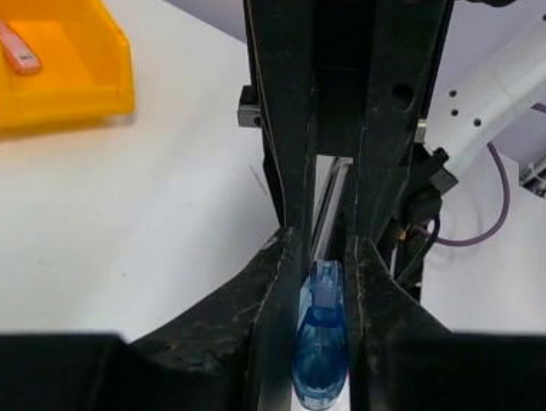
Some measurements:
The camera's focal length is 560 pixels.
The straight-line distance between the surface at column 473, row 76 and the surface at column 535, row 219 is 370 mm.
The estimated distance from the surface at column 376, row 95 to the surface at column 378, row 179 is 27 mm.
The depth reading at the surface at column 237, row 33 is 795 mm.
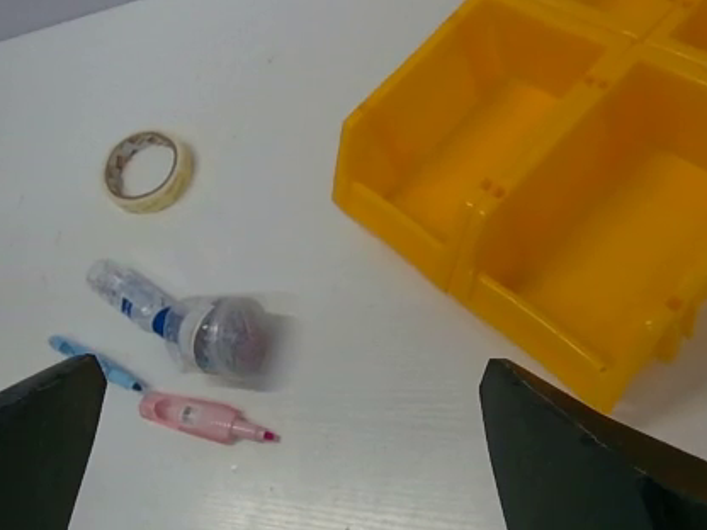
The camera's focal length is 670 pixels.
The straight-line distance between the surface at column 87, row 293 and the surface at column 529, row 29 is 416 mm.
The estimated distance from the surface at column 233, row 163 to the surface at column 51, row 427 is 484 mm.
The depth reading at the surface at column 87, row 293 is 579 mm.
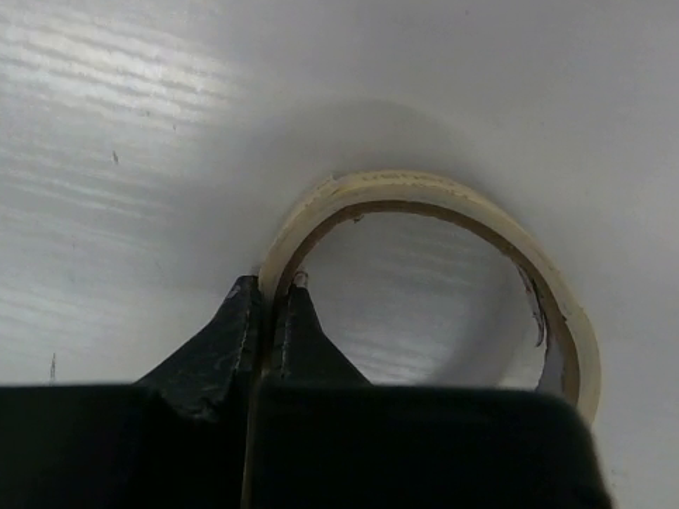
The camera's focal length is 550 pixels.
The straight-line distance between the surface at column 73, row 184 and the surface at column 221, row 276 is 46 mm.
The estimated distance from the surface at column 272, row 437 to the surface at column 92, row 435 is 11 mm.
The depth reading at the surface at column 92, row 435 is 33 mm.
